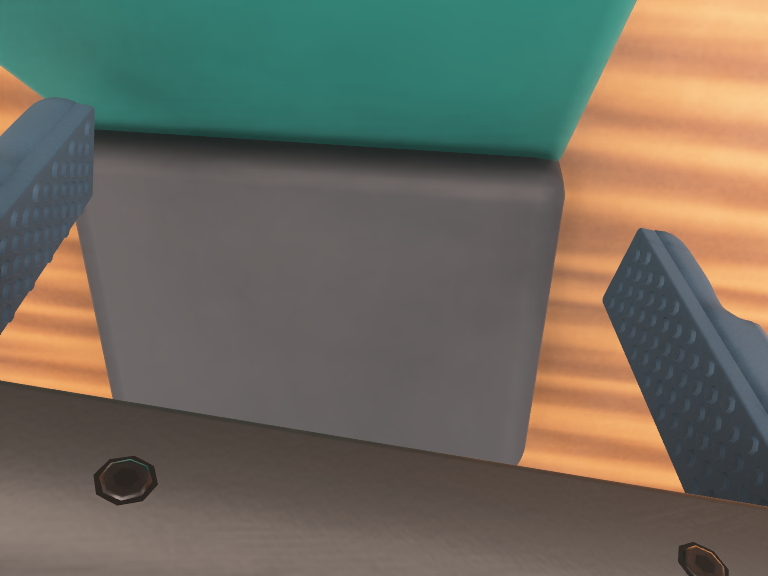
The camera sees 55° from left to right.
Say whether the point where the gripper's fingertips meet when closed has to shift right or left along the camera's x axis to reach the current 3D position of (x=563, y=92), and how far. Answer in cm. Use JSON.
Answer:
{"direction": "right", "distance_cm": 3.8}

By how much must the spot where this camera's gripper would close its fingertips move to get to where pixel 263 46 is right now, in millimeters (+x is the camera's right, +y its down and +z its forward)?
(-20, -29, -16)

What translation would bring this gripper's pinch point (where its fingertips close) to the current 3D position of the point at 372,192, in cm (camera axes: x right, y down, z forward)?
(0.0, -0.7, 2.8)

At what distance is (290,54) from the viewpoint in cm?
13.8

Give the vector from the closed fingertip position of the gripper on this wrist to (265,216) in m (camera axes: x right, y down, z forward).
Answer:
(-0.027, -0.002, 0.035)

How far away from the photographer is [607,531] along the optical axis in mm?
66

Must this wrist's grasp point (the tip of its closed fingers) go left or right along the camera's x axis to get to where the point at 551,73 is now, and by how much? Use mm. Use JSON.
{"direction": "right", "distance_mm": 34}

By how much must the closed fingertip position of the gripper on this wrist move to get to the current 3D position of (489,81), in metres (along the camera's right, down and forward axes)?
(0.023, -0.024, -0.010)

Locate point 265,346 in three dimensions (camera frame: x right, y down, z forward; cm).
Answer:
(-3.4, 1.7, 20.7)

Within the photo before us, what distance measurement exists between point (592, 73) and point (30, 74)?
4.67 inches

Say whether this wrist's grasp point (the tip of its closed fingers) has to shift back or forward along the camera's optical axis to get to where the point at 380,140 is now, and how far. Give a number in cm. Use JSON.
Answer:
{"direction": "forward", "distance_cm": 2.8}

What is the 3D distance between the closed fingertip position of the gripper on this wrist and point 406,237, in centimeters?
3.4

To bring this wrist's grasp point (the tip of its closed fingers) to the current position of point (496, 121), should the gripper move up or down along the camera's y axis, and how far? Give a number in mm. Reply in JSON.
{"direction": "up", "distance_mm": 21}

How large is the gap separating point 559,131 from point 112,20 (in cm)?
9.5

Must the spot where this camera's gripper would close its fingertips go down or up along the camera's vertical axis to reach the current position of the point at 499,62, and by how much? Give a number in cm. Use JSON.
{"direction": "up", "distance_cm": 2.5}

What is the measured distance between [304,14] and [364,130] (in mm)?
53

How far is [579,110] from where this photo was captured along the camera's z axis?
0.15m

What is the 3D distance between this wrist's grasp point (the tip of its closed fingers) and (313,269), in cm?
4.5

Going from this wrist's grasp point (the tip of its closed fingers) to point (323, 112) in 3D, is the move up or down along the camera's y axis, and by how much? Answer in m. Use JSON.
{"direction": "up", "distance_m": 0.024}

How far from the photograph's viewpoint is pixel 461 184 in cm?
17.7
